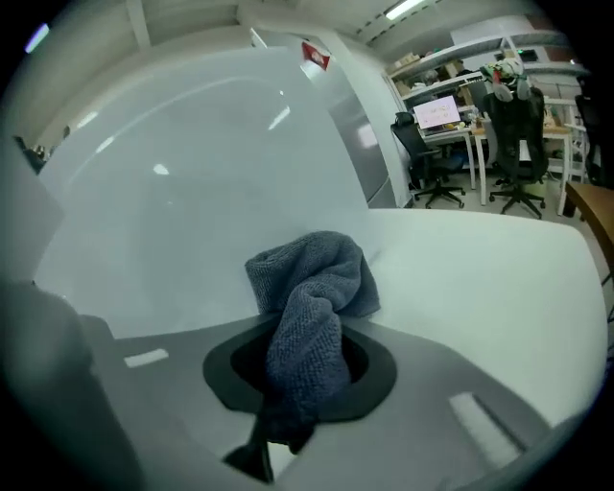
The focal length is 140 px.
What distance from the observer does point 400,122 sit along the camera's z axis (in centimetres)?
114.0

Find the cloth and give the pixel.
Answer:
(312, 287)

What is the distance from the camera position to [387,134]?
4.033ft

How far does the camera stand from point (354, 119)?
0.51m

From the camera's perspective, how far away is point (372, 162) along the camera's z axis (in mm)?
613

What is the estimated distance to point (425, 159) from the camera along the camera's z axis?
3.515 ft

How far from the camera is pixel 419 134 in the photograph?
47.43 inches

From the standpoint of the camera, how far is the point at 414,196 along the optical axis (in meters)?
1.59

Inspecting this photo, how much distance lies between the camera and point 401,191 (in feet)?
4.79
